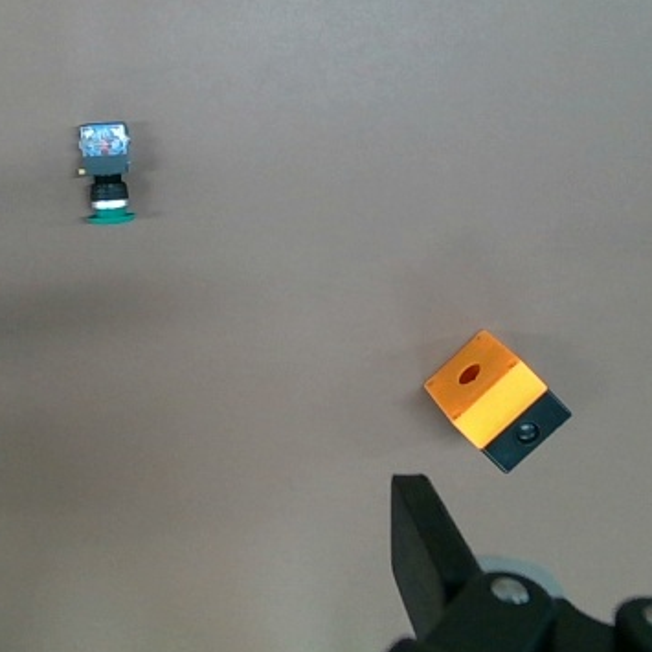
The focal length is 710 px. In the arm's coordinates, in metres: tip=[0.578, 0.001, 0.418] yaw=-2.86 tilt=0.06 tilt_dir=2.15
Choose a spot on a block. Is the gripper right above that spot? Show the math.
Block: at (493, 397)
Where the gripper would land: (202, 212)
Error right in the picture ≈ 0.222 m
Error up in the picture ≈ -0.137 m
Picture right, in the arm's axes = (cos(yaw), sin(yaw)) = (cos(-2.86), sin(-2.86)) = (-0.961, -0.278)
Picture up, in the arm's axes = (-sin(yaw), cos(yaw)) = (0.278, -0.961)
Move = error right · picture right + error up · picture up = 0.222 · (-0.961, -0.278) + (-0.137) · (0.278, -0.961) = (-0.251, 0.070) m
Goal = tip + move = (0.578, 0.001) + (-0.251, 0.070) = (0.327, 0.071) m
Length of the move = √((-0.251)² + 0.070²) = 0.261 m
Lined up (within 0.02 m)? 0.261 ≥ 0.02, so no
